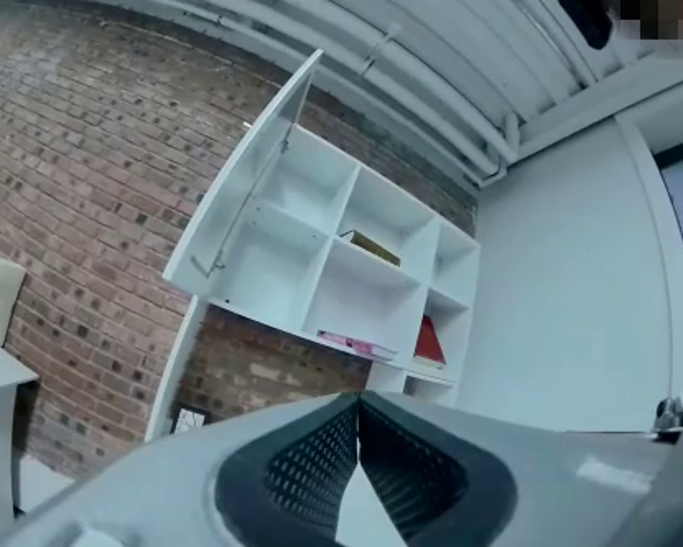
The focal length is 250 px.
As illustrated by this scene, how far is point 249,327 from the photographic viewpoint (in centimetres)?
92.5

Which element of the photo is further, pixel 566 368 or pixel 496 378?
pixel 496 378

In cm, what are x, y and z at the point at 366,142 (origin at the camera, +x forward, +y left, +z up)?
(130.6, -13.2, 74.6)

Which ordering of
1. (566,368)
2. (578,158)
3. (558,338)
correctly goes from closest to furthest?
1. (566,368)
2. (558,338)
3. (578,158)

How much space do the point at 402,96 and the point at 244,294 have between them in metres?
1.202

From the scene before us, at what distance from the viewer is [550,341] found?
0.874 metres

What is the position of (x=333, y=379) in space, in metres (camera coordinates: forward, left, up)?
(1.023, 0.039, -0.456)

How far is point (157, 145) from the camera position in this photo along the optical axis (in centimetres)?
86.1

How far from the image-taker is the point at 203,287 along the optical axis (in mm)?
565

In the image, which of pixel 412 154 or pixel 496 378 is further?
pixel 412 154

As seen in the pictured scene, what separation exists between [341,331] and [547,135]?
1.639 metres

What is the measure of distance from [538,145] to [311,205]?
1456mm

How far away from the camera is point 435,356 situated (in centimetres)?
93.8

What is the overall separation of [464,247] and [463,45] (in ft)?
3.874

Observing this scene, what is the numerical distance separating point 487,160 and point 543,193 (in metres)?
0.389

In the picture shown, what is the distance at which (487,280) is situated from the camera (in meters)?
1.335

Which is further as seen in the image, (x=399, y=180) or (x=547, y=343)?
(x=399, y=180)

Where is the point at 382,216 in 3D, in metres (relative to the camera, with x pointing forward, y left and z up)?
(1.135, -0.191, 0.268)

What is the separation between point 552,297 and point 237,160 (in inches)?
52.18

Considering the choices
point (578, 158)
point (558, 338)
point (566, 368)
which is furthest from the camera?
point (578, 158)

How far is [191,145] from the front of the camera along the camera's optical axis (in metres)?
0.925

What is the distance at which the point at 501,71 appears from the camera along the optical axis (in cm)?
104.4

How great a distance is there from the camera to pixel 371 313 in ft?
3.514
